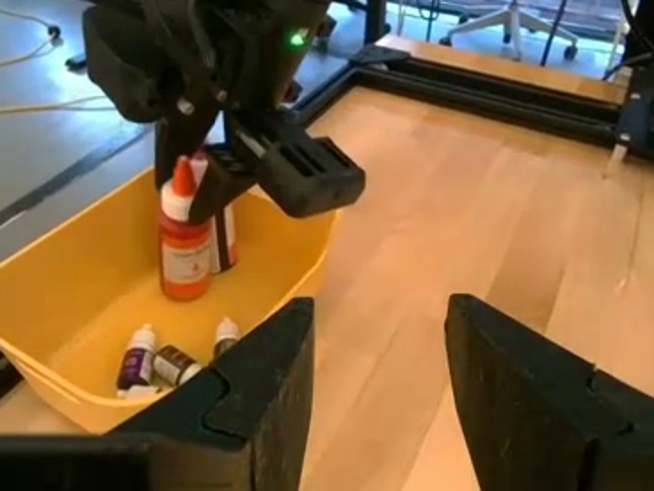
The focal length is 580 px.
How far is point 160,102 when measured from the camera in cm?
26.3

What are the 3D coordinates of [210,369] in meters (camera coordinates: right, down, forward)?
(-0.015, 0.015, 0.073)

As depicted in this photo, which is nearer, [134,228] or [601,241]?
[134,228]

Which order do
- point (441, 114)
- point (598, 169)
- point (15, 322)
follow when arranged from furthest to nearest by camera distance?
point (441, 114)
point (598, 169)
point (15, 322)

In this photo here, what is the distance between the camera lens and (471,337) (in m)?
0.091

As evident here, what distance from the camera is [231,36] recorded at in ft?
0.885

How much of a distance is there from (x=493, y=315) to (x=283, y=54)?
0.719 feet

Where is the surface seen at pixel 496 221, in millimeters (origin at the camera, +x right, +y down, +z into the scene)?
(149, -21, 501)

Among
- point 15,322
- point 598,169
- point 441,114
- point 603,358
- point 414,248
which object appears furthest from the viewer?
point 441,114

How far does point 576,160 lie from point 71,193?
1.808m

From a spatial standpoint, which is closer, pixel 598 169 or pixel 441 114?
pixel 598 169

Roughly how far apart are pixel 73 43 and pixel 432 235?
302.2 centimetres

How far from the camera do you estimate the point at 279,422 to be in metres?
0.068

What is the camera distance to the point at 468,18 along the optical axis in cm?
303.7

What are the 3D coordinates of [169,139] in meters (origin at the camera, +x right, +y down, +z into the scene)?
(-0.091, -0.062, 0.333)

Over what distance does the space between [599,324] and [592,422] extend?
39.2 cm

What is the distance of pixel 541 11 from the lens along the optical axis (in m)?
2.881

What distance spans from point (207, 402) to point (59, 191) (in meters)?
2.131

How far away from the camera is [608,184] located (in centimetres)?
54.8

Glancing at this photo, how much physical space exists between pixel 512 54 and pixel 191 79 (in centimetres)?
278.7

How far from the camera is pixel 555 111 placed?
2.046 ft

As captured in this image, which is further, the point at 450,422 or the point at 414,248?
the point at 414,248

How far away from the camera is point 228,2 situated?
27.0cm
